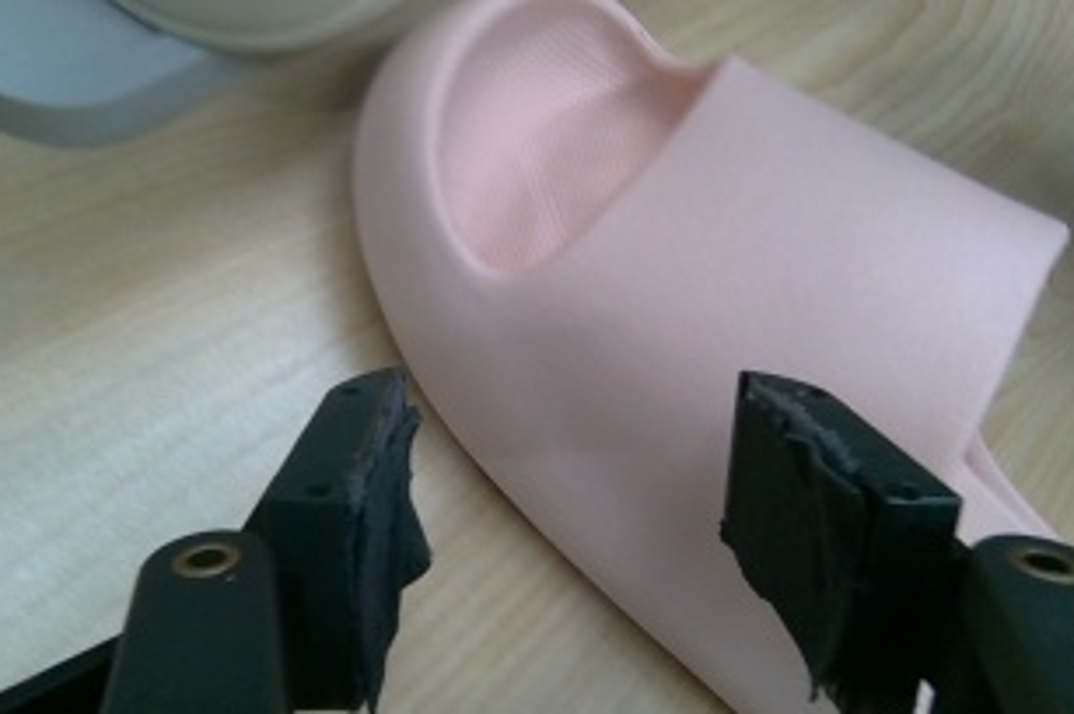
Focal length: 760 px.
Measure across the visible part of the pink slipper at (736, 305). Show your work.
Physical size ≈ 10.5 cm
Opposite edges: (596, 583), (832, 115)
Size in the image = √((832 − 596)² + (583 − 115)²) = 524 px
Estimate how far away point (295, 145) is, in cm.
17.9
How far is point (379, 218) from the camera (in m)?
0.155
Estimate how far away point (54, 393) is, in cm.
14.1
